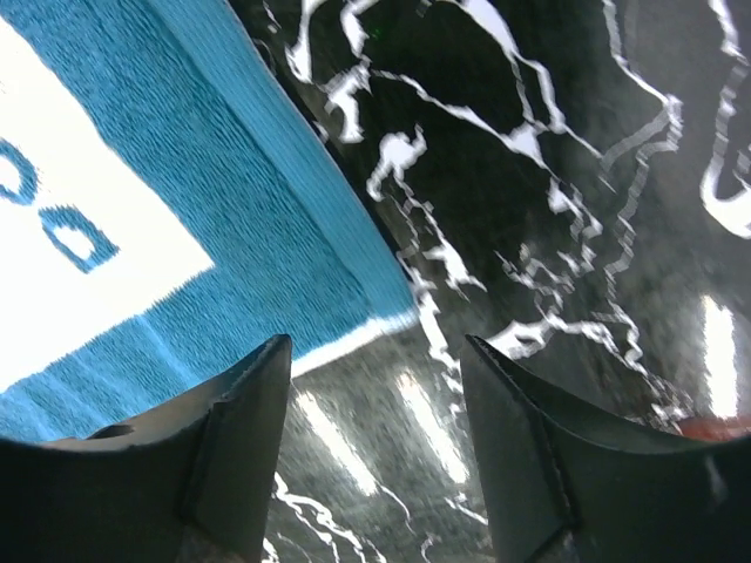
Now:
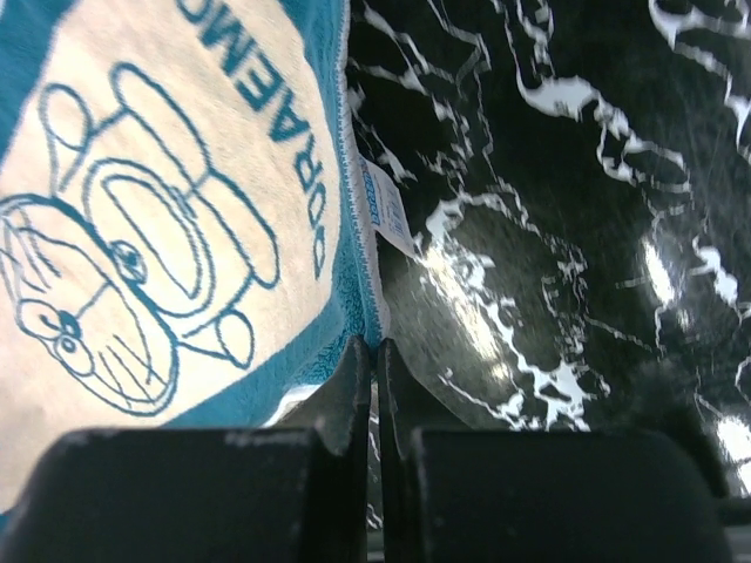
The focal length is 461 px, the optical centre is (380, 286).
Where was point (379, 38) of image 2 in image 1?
[482, 52]
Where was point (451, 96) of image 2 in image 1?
[585, 181]
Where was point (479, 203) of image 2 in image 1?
[574, 331]
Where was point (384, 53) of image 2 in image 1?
[484, 82]
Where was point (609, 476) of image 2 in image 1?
on the gripper
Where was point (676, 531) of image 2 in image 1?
on the gripper
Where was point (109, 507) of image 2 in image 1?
on the gripper
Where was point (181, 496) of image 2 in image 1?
on the gripper
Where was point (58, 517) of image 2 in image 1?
on the gripper
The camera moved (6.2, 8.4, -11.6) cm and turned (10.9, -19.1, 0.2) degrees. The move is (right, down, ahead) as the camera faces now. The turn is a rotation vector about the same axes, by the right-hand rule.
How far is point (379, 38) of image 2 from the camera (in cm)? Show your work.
Match in image 1: (482, 52)
Lens distortion: small
Corrected for the turn = (482, 52) rotated by (-10.9, 19.1, -0.2) degrees = (646, 130)
Parallax in x = 646 - 379 = 267 px
Pixels from centre = 646 - 380 = 266 px
Depth = (focal length × move right - pixels from centre × move ahead) / parallax = (461 × 6.2 - 266 × (-11.6)) / 267 = (2858.2 - (-3085.6)) / 267 = 5943.8 / 267 = 22.3 cm
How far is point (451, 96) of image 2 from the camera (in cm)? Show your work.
Match in image 1: (585, 181)
Lens distortion: small
Corrected for the turn = (585, 181) rotated by (-10.9, 19.1, -0.2) degrees = (800, 256)
Parallax in x = 800 - 451 = 349 px
Pixels from centre = 800 - 380 = 420 px
Depth = (focal length × move right - pixels from centre × move ahead) / parallax = (461 × 6.2 - 420 × (-11.6)) / 349 = (2858.2 - (-4872)) / 349 = 7730.2 / 349 = 22.1 cm
